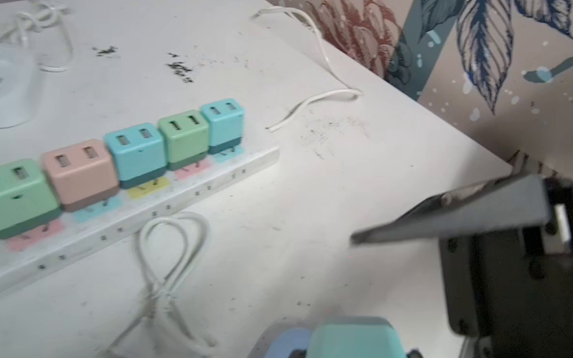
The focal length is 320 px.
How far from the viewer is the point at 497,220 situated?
113mm

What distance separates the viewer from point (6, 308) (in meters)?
0.293

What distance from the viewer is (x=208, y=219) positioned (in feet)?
1.190

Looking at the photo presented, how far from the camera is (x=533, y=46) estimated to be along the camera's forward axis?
0.450 meters

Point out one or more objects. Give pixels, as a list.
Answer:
- loose white cable [166,268]

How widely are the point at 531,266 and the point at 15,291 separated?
35.9 centimetres

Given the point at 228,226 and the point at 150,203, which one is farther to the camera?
the point at 228,226

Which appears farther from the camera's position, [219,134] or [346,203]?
[346,203]

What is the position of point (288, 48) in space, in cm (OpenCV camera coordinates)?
(0.9, -21.9, 59.9)

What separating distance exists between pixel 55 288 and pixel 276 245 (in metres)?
0.180

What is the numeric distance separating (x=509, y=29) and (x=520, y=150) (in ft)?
0.699

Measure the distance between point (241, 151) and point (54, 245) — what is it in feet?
0.577

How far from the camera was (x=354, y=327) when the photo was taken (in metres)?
0.088

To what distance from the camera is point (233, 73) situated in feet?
1.714

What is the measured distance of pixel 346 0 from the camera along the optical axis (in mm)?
634

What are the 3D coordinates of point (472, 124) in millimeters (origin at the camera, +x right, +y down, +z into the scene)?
(368, -103, 585)

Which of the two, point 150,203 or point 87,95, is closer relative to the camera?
point 150,203

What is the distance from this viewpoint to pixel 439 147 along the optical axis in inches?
19.90
